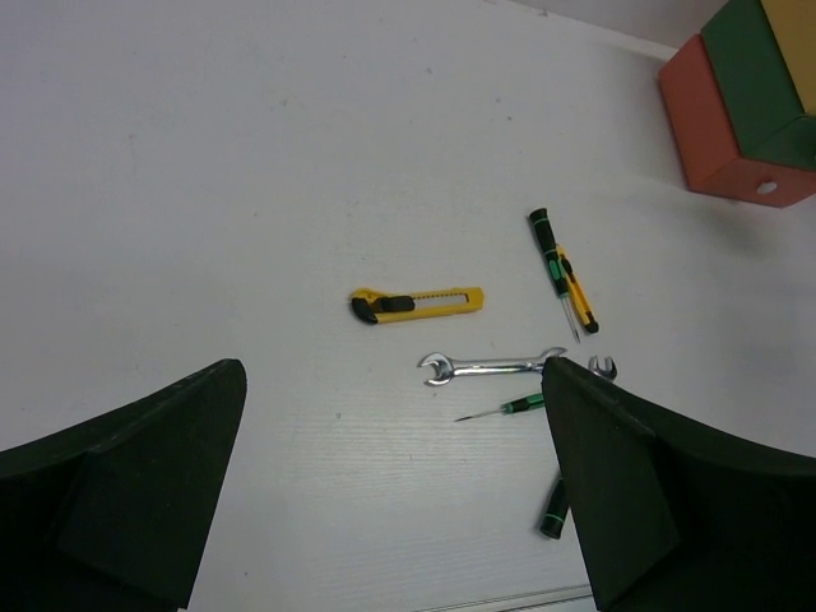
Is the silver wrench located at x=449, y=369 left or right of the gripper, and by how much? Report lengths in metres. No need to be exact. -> 0.04 metres to the right
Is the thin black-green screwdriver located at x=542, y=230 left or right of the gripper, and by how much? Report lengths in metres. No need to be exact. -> 0.14 metres to the right
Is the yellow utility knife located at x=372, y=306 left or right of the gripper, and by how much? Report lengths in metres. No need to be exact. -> 0.03 metres to the left
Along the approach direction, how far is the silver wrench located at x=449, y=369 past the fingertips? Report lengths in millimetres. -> 155 millimetres
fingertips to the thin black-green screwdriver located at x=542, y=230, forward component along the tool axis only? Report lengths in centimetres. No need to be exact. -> 31 centimetres
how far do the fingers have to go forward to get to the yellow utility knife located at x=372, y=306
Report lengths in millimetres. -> 190 millimetres
